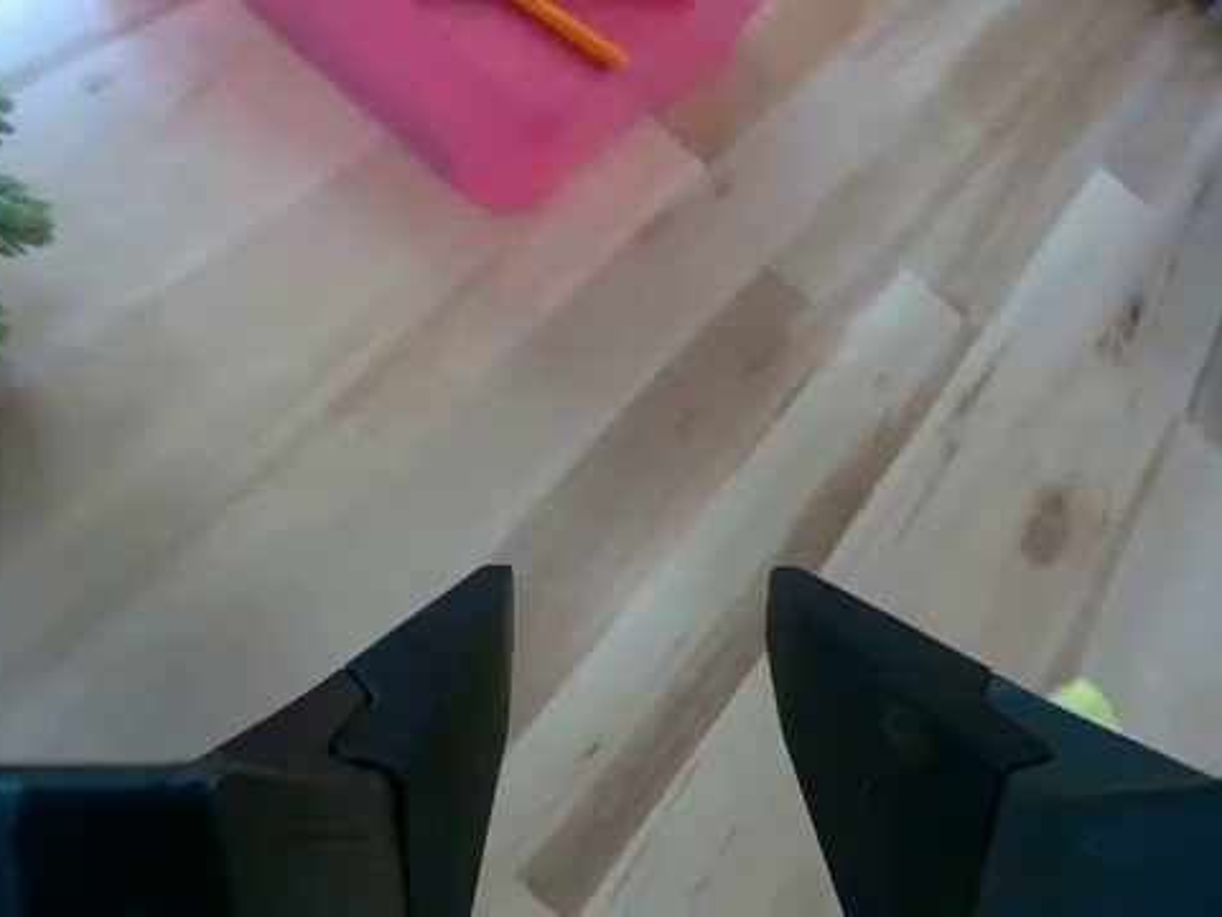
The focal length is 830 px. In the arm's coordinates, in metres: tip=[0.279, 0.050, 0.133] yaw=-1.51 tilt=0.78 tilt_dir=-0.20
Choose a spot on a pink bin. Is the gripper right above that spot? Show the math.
Pink bin: at (484, 90)
Going straight down, the gripper lands at: (487, 722)
Gap right in the image ≈ -0.017 m
Gap up in the image ≈ 0.185 m
Image right, in the arm's axes = (cos(yaw), sin(yaw)) = (cos(-1.51), sin(-1.51)) = (0.061, -0.998)
Image up, in the arm's axes = (-sin(yaw), cos(yaw)) = (0.998, 0.061)
Move = gap right · image right + gap up · image up = -0.017 · (0.061, -0.998) + 0.185 · (0.998, 0.061) = (0.184, 0.028) m
Goal = tip + move = (0.279, 0.050) + (0.184, 0.028) = (0.463, 0.078) m
Length of the move = √(0.184² + 0.028²) = 0.186 m
Lined up (within 0.02 m)? 0.186 ≥ 0.02, so no
